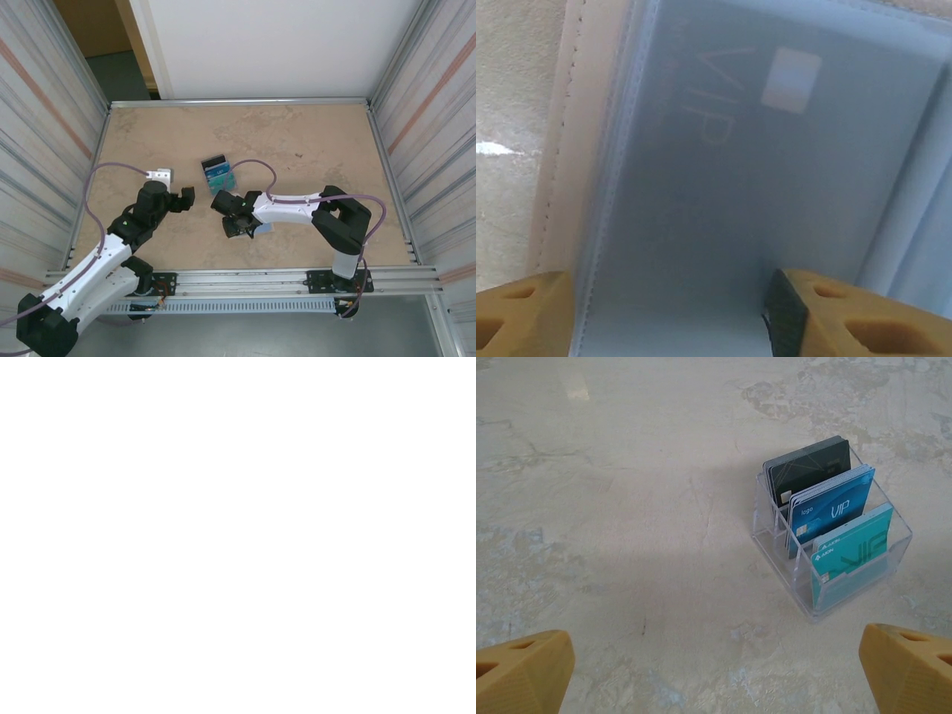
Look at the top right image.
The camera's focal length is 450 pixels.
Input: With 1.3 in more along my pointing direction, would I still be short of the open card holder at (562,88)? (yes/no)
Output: no
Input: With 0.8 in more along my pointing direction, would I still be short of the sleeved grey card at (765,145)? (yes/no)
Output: no
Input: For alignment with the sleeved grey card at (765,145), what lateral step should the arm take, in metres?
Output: right 0.018 m
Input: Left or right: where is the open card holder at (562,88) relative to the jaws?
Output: left
